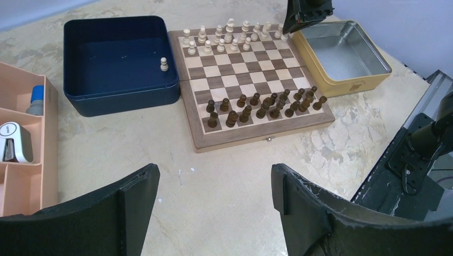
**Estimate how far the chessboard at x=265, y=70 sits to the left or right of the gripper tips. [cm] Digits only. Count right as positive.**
8.4

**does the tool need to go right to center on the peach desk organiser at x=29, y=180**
no

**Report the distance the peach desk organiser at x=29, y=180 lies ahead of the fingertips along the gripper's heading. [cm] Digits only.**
8.4

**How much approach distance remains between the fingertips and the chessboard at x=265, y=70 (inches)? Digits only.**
13.6

